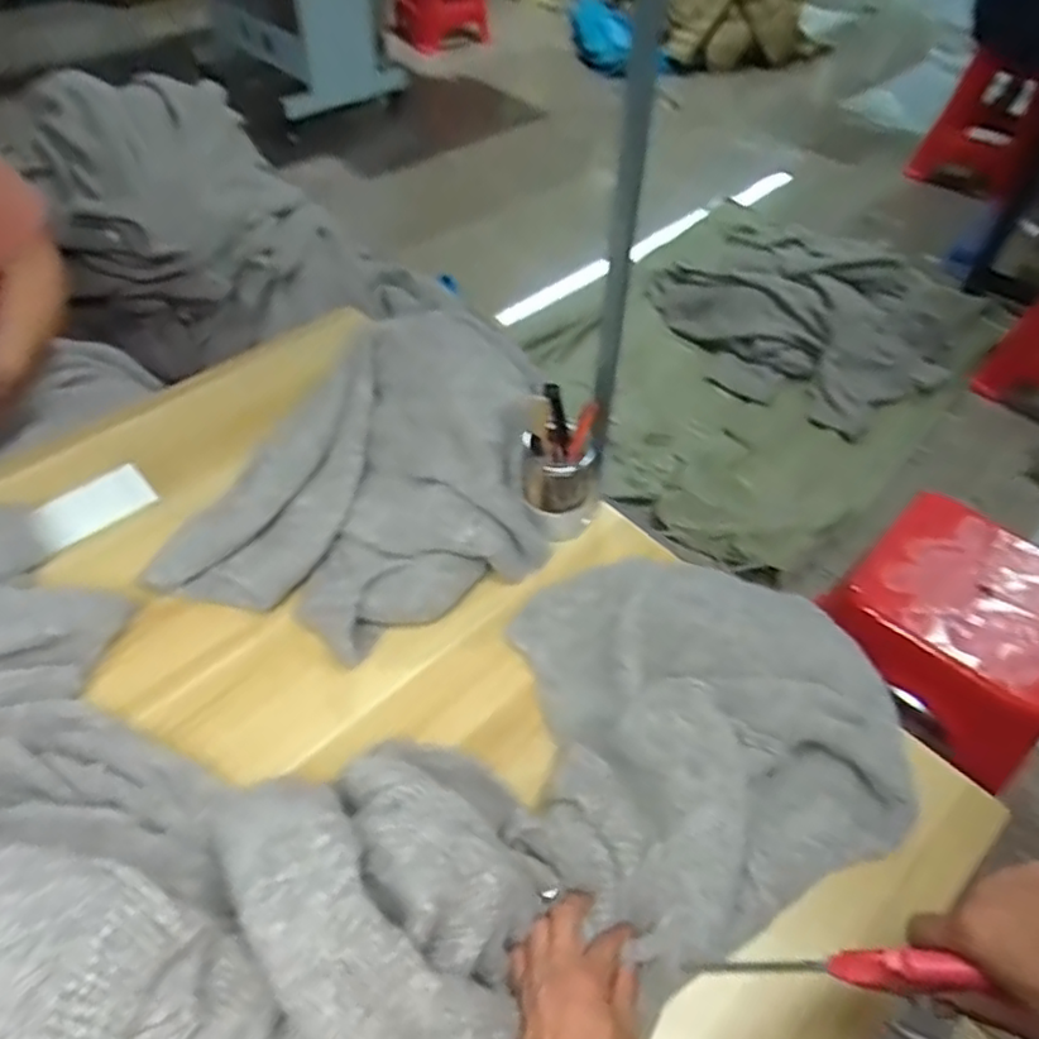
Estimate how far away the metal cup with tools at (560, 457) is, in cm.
78.2
